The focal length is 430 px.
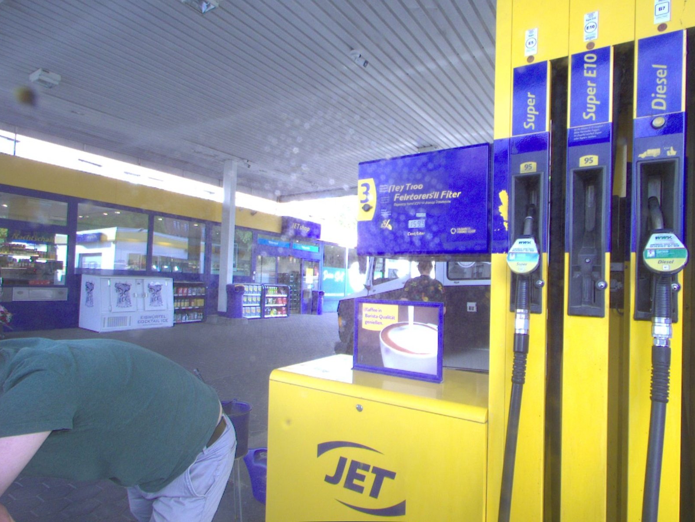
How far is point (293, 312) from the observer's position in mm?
17626

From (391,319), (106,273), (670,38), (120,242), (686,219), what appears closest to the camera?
(670,38)

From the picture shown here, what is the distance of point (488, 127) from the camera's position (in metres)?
1.18

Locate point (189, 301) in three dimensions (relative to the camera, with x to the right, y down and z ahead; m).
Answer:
(-4.37, 1.08, 11.81)

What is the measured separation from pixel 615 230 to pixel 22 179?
10.9 metres

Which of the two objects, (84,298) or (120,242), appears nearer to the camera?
(84,298)

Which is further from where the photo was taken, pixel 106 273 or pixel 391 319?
pixel 106 273

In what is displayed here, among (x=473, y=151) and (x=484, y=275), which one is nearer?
(x=473, y=151)

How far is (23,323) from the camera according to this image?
8982 millimetres

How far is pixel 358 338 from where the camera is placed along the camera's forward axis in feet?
22.6

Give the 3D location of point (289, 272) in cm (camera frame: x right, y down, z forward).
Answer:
(-318, 62, 2357)

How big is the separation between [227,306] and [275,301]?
2.59 m

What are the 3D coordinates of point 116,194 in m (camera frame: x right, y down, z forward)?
(-5.67, -1.55, 10.50)

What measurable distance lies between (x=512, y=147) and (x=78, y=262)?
12.0 metres

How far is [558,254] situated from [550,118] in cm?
44

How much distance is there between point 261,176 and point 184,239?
5.70m

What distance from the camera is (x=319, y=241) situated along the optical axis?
17478 mm

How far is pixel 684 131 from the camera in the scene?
3.78 feet

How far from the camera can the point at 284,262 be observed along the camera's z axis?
914 inches

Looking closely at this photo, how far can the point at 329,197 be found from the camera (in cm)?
1645

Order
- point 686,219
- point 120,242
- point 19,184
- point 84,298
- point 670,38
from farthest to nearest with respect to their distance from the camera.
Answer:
point 120,242 > point 84,298 > point 19,184 > point 686,219 > point 670,38

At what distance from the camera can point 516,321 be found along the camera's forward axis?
497 cm

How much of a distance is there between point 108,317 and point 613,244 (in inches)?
406
